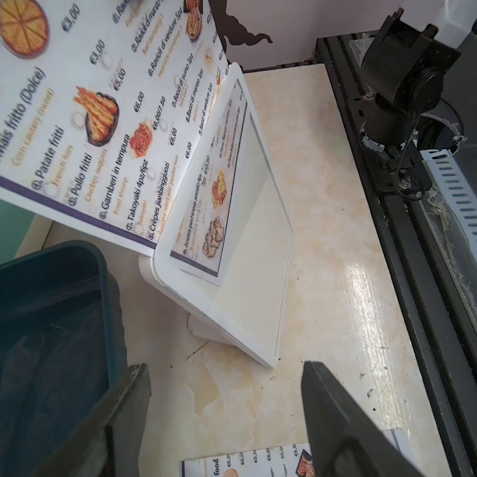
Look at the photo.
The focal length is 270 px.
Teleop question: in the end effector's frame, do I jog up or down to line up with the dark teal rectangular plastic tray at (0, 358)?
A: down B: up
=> A
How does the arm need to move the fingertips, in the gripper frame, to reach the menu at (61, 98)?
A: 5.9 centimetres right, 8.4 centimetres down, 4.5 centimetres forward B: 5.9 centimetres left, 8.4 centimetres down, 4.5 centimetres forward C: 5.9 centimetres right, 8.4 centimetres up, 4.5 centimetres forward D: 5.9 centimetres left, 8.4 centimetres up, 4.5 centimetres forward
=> D
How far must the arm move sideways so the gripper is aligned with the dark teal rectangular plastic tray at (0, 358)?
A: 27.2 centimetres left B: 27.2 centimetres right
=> A
